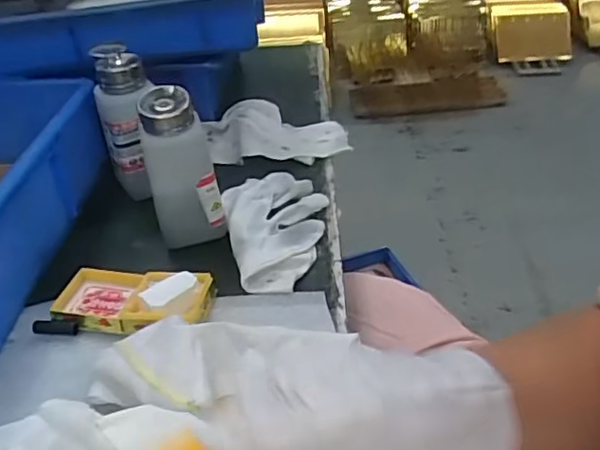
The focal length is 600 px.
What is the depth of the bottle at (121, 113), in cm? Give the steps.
Edges: (120, 44), (134, 200)
Actual size ≈ 14.5 cm
Size in the image = √((134 - 120)² + (200 - 44)²) = 157 px
Distance = focal length · actual size / size in the image = 600 · 14.5 / 157 = 55.4 cm
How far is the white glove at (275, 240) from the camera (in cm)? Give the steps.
Edges: (275, 172), (275, 293)
Actual size ≈ 10.1 cm
Size in the image = 293 - 172 = 121 px
Distance = focal length · actual size / size in the image = 600 · 10.1 / 121 = 50.1 cm
